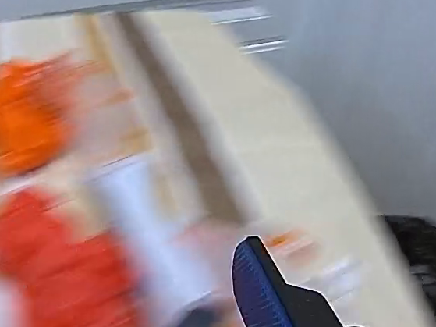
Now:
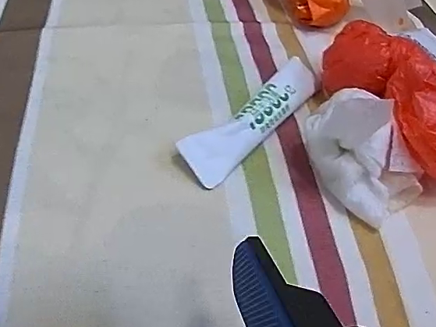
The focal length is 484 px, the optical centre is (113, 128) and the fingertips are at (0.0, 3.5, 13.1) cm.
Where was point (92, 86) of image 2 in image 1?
out of view
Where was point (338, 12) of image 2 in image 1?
[44, 154]
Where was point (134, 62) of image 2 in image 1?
out of view
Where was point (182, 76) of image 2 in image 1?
out of view
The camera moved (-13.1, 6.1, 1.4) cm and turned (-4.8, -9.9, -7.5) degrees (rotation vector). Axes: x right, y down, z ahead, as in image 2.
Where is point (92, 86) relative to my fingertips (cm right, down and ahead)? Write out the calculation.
In image 1: out of view, so can't triangulate
Depth by eye ≈ 23.6 cm
Right of the camera = (x - centre x) * depth / focal length = (92 - 113) * 23.6 / 484 = -1.0 cm
Down from the camera = (y - centre y) * depth / focal length = (86 - 128) * 23.6 / 484 = -2.0 cm
From the fingertips = (right, down, depth) - fingertips = (-1.0, -2.0, 23.6) - (0.0, 3.5, 13.1) = (-1.0, -5.5, 10.5) cm
Between the fingers? no
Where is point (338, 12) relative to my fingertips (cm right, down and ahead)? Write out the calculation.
In image 1: (44, 154)
Lens distortion: too large to triangulate
Depth by eye ≈ 26.6 cm
Right of the camera ≈ 13.8 cm
Down from the camera ≈ -7.0 cm
From the fingertips = (right, down, depth) - fingertips = (13.8, -7.0, 26.6) - (0.0, 3.5, 13.1) = (13.8, -10.5, 13.5) cm
Between the fingers? no
